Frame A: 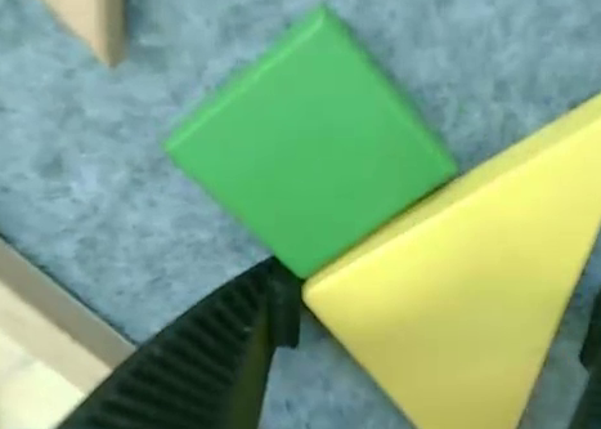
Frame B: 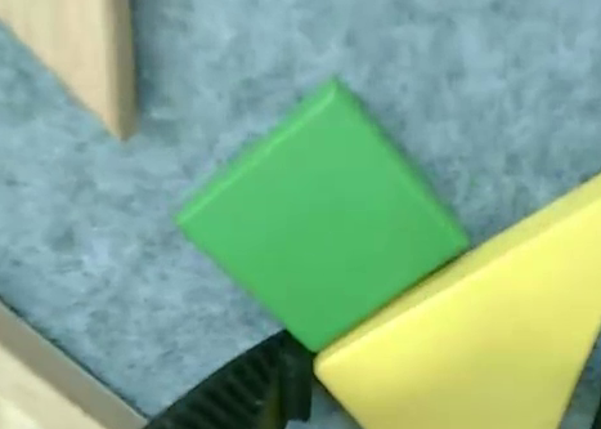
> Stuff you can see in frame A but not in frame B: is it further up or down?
Down.
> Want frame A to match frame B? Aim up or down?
Up.
